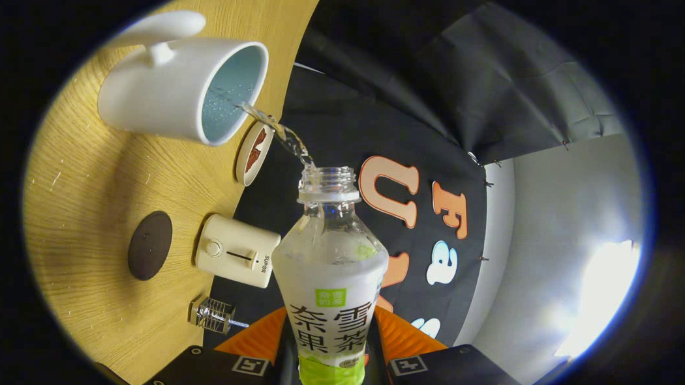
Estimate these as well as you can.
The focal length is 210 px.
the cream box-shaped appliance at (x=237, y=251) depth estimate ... 298 mm
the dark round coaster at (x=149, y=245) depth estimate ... 150 mm
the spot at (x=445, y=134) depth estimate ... 1097 mm
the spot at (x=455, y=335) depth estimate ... 796 mm
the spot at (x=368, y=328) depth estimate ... 95 mm
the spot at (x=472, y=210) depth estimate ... 1073 mm
